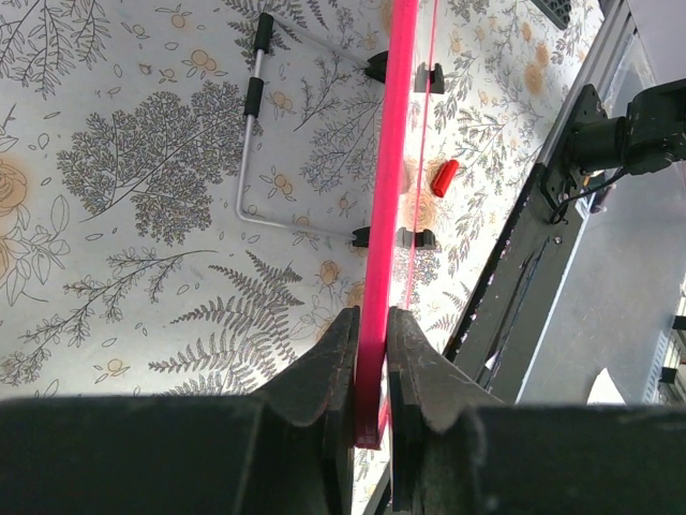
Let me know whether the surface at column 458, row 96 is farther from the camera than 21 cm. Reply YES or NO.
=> YES.
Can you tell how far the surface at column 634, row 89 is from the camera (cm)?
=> 71.2 cm.
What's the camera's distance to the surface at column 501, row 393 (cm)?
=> 49.9 cm.
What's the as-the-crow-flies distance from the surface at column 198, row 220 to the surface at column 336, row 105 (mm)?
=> 147 mm.
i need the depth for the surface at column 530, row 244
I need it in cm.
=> 53.5 cm.
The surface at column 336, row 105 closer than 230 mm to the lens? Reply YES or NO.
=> NO.
